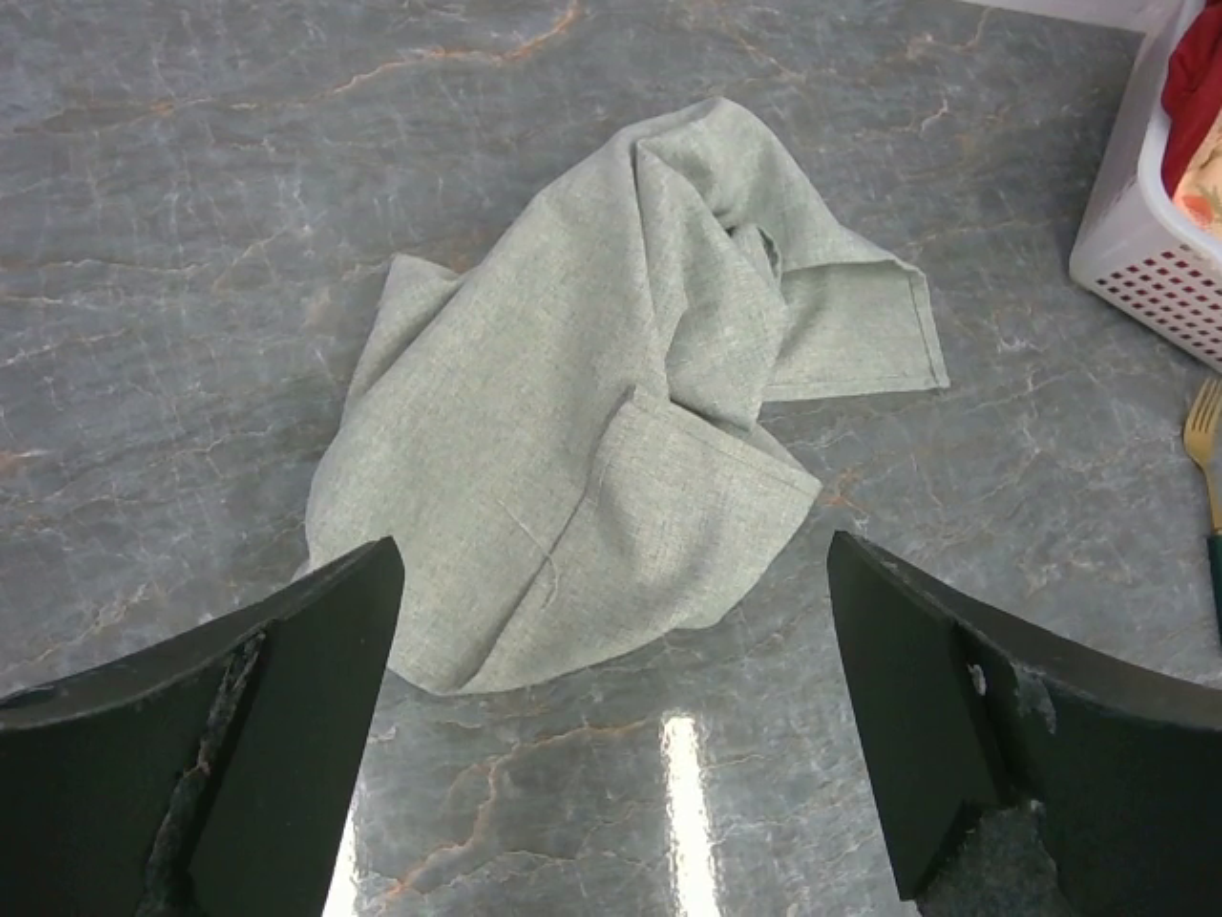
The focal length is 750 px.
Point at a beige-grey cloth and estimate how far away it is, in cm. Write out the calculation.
Pixel: (562, 457)
Opposite edges: (444, 268), (761, 571)
Apparent size = √((761 - 444)² + (571 - 268)²) = 439 px
True size ≈ 24.4 cm
Depth = focal length · true size / apparent size = 750 · 24.4 / 439 = 41.7 cm
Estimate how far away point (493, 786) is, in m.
0.355
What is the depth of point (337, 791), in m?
0.116
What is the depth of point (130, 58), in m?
0.414
